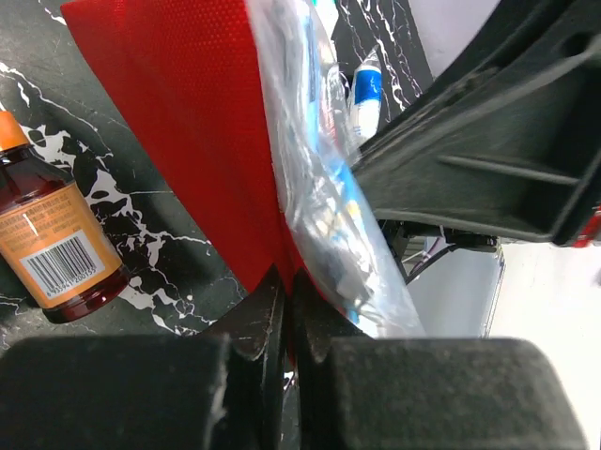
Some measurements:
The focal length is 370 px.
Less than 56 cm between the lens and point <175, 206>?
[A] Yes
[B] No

A

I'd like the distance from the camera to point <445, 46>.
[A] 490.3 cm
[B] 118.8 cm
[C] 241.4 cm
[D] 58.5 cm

D

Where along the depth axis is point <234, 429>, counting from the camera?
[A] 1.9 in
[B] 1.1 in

A

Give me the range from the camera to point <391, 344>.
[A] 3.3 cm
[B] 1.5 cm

A

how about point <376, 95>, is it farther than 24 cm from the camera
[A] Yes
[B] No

A

